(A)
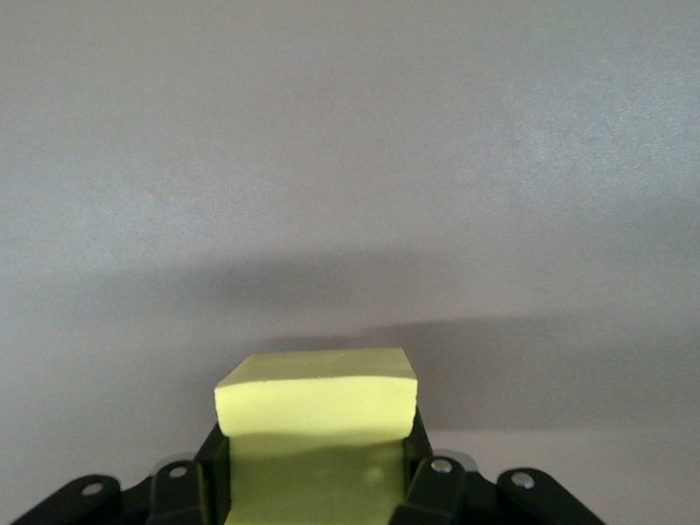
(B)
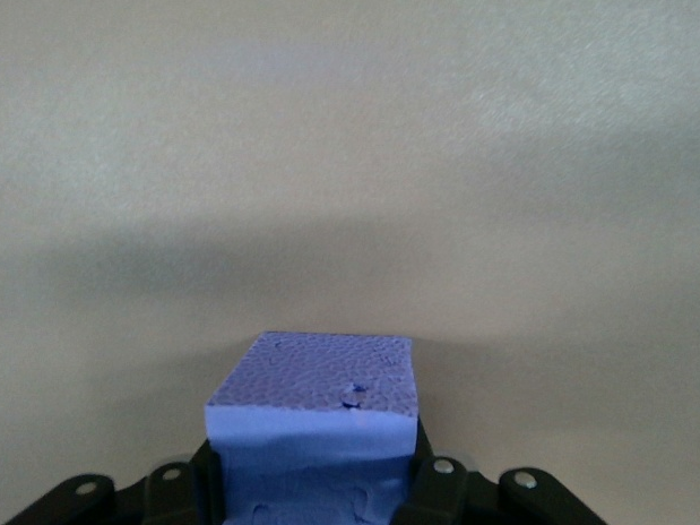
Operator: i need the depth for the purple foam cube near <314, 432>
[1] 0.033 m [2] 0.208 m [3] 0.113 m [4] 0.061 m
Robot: [3] 0.113 m
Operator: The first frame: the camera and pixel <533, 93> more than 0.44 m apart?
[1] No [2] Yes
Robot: [1] No
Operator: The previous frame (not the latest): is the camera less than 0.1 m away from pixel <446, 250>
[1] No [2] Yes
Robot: [1] No
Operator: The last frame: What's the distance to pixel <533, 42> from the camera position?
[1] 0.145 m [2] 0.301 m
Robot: [1] 0.145 m
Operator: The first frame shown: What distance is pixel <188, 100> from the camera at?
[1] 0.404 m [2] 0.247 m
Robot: [2] 0.247 m
